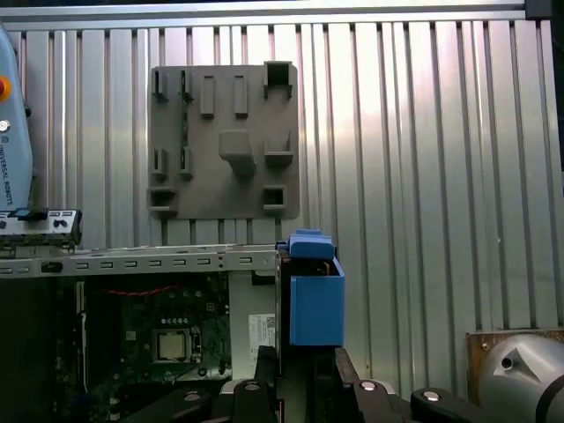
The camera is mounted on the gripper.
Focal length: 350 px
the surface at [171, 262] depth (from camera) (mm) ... 313
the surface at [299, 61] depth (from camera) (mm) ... 503
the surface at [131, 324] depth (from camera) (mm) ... 461
